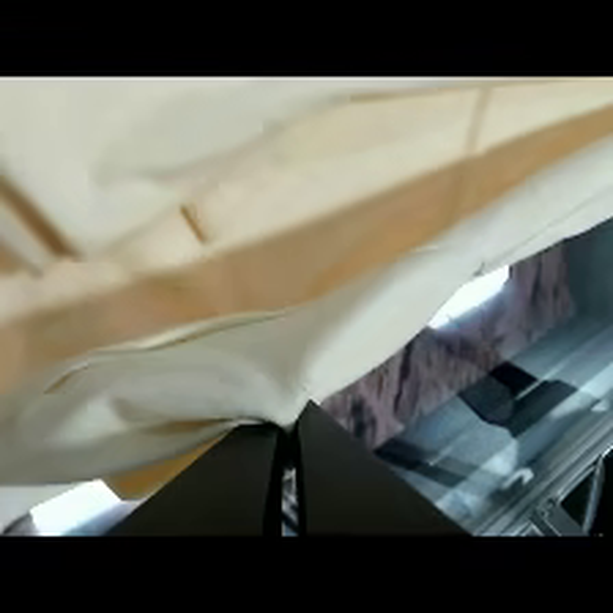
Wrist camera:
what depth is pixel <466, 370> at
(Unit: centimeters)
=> 54.5 cm.
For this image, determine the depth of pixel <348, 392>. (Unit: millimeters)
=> 456 mm.
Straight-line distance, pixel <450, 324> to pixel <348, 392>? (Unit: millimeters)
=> 107 mm.
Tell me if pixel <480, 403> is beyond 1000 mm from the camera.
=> No.
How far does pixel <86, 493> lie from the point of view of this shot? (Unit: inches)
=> 13.5 in.
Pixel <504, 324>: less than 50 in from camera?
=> Yes.
